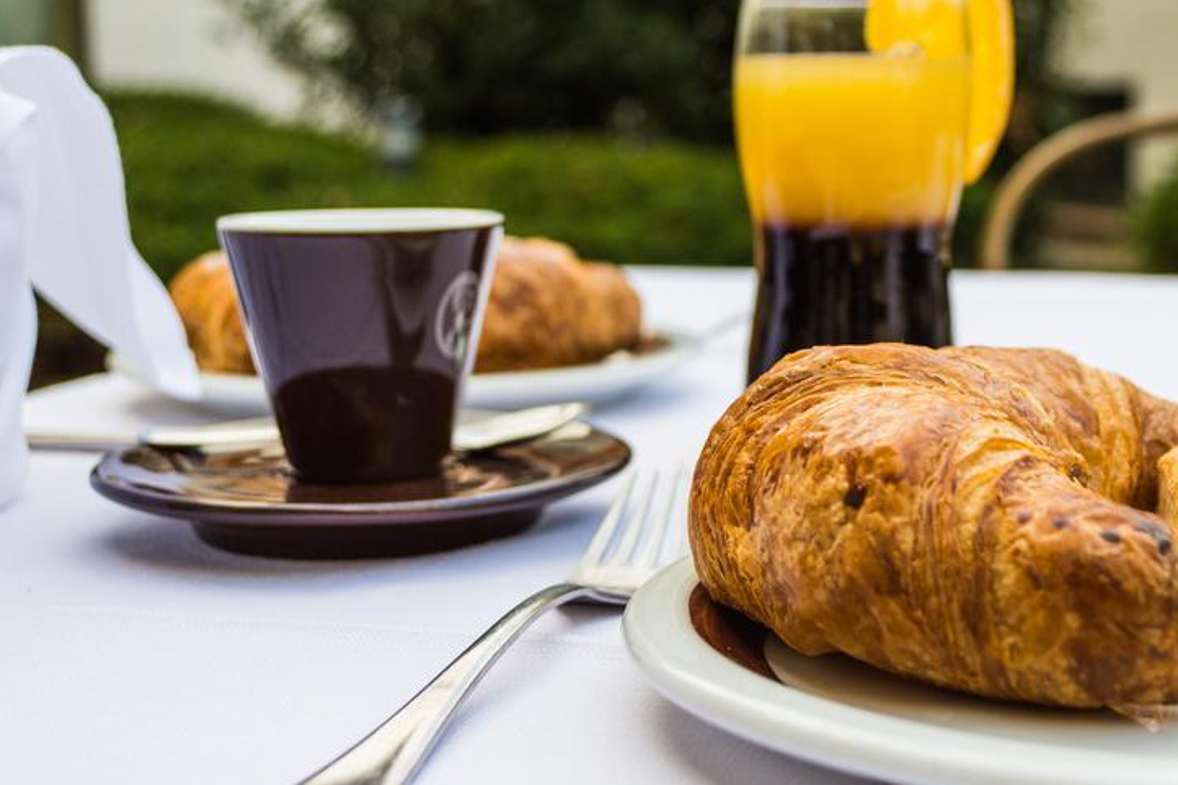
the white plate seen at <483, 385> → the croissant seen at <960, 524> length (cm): 40
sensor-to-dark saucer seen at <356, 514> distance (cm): 67
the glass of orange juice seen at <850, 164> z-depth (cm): 88
